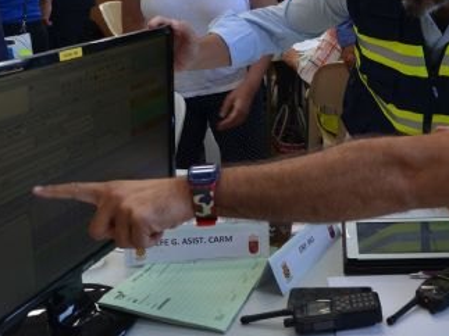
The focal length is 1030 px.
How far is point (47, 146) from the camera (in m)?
1.430
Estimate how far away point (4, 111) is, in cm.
134.5
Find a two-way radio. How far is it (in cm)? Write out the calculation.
Pixel: (327, 310)
Edges: (241, 317), (381, 306)
Span in the image = sqrt((381 - 241)^2 + (317 - 306)^2) = 140 px
Physical span ≈ 21.8 cm
Depth = focal length * physical span / span in the image = 1030 * 21.8 / 140 = 160.4 cm
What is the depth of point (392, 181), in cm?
140.1
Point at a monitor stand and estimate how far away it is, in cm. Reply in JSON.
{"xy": [67, 326], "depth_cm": 155.0}
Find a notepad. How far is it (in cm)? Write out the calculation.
Pixel: (189, 292)
Edges: (99, 300), (255, 285)
Span in the image = sqrt((255 - 99)^2 + (300 - 285)^2) = 157 px
Physical span ≈ 25.5 cm
Depth = focal length * physical span / span in the image = 1030 * 25.5 / 157 = 167.3 cm
